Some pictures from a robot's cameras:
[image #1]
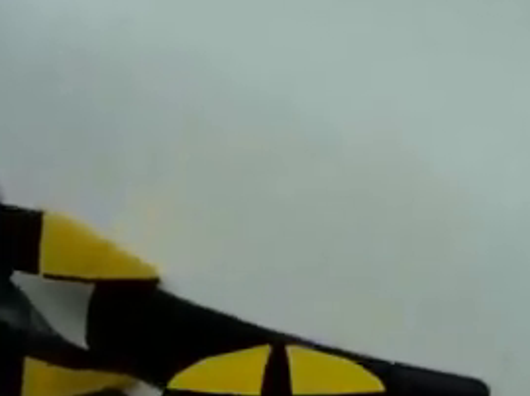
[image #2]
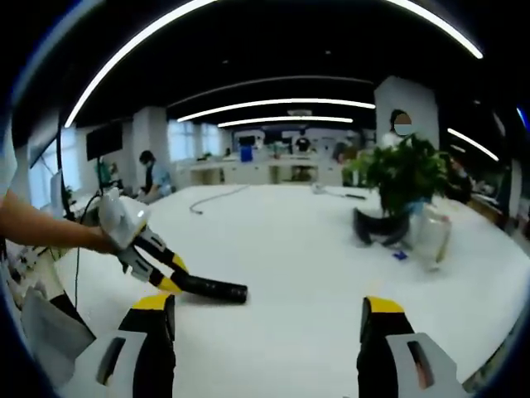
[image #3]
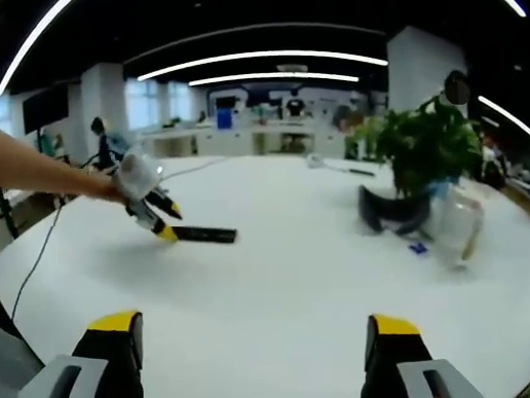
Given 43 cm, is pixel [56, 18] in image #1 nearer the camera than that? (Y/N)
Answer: Y
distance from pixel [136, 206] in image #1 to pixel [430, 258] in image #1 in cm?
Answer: 12.3 cm
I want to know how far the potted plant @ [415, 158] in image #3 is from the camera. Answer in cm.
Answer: 39.1 cm
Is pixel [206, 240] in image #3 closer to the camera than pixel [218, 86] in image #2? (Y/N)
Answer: Y
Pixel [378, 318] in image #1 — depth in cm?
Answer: 13.7 cm
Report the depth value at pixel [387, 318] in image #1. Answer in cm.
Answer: 13.6 cm
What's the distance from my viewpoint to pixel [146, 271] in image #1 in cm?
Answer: 14.3 cm
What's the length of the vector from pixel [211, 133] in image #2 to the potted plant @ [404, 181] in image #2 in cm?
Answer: 480.2 cm
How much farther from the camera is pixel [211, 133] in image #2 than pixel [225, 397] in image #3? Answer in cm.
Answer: 410.4 cm
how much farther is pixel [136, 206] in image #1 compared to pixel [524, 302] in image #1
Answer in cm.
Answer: 5.8 cm
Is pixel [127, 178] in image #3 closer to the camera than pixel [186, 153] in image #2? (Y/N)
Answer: Y
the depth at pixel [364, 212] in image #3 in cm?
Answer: 44.0 cm
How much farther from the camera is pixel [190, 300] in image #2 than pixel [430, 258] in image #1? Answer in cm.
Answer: 15.0 cm
